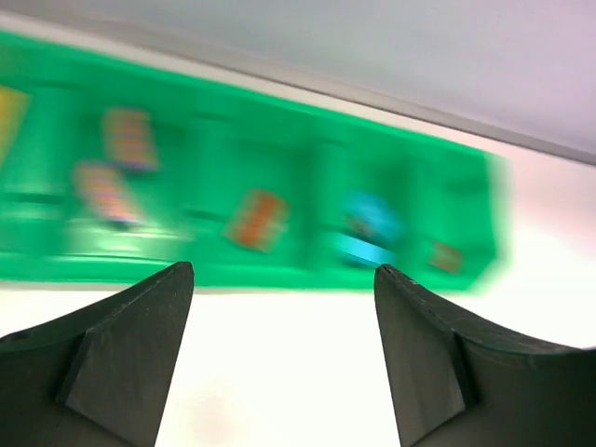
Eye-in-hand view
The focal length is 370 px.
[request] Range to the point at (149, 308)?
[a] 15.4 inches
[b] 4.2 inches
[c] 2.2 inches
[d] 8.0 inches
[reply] b
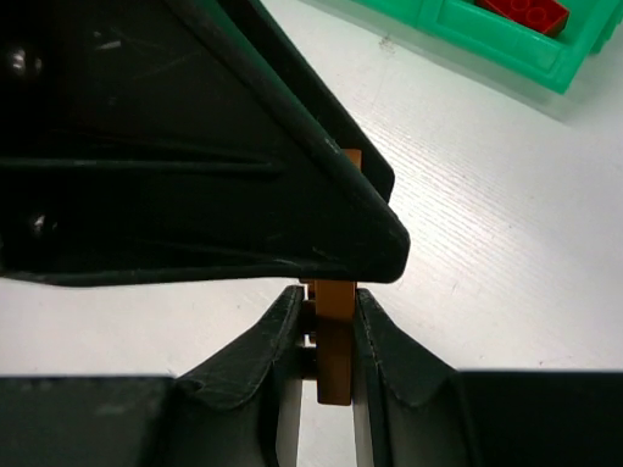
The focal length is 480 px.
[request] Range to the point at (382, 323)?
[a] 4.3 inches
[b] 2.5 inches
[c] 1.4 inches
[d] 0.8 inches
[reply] a
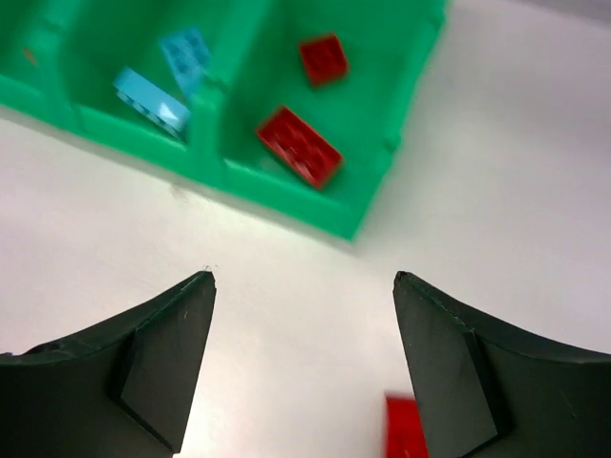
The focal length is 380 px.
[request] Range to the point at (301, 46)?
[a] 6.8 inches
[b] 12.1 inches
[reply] b
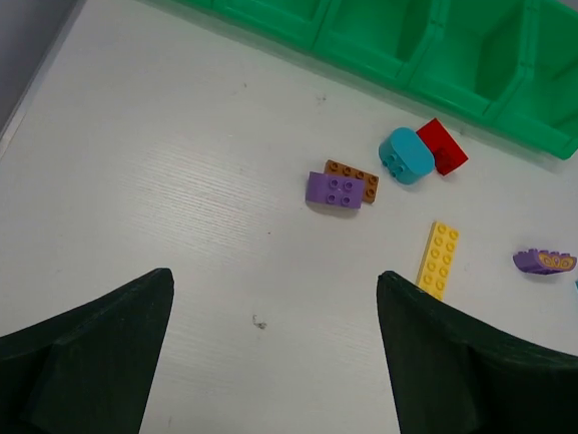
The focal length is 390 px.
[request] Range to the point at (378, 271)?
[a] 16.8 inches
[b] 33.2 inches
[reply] a
